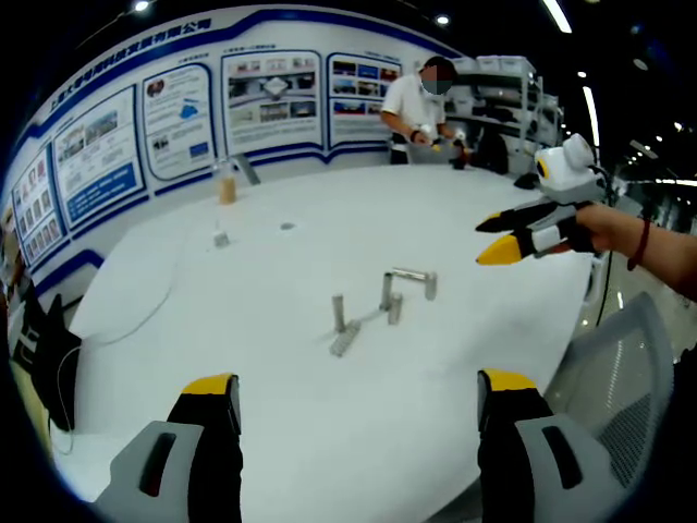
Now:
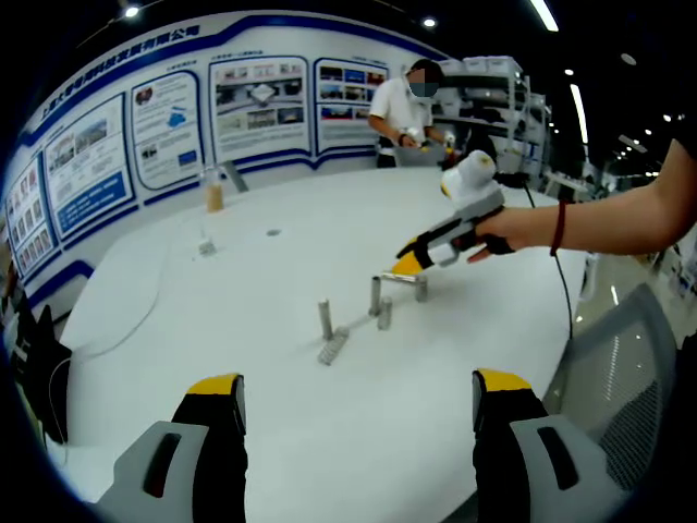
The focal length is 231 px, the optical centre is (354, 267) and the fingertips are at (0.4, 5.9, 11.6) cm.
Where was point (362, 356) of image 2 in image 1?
[372, 350]
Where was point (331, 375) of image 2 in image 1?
[342, 368]
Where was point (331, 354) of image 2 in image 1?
[343, 346]
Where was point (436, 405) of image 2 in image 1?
[442, 401]
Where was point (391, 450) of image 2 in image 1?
[398, 443]
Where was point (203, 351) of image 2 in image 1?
[213, 343]
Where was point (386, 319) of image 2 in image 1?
[396, 314]
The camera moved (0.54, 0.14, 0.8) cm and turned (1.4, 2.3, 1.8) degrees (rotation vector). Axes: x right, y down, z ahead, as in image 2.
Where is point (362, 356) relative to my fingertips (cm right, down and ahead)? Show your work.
In image 1: (372, 350)
Lens distortion: small
Corrected for the turn = (372, 350) rotated by (-1.4, -2.3, -1.8) degrees = (366, 356)
Shift in x = 366 − 362 = 4 px, too small to triangulate
Depth ≈ 25.1 cm
Right of the camera ≈ 0.9 cm
Down from the camera ≈ 10.3 cm
From the fingertips = (right, down, depth) − fingertips = (0.9, 10.3, 25.1) − (0.4, 5.9, 11.6) = (0.5, 4.4, 13.5) cm
Between the fingers? no
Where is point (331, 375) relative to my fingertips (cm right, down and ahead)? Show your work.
In image 1: (342, 368)
Lens distortion: small
Corrected for the turn = (342, 368) rotated by (-1.4, -2.3, -1.8) degrees = (336, 376)
Shift in x = 336 − 331 = 5 px, too small to triangulate
Depth ≈ 23.0 cm
Right of the camera ≈ -2.4 cm
Down from the camera ≈ 11.7 cm
From the fingertips = (right, down, depth) − fingertips = (-2.4, 11.7, 23.0) − (0.4, 5.9, 11.6) = (-2.8, 5.8, 11.4) cm
Between the fingers? no
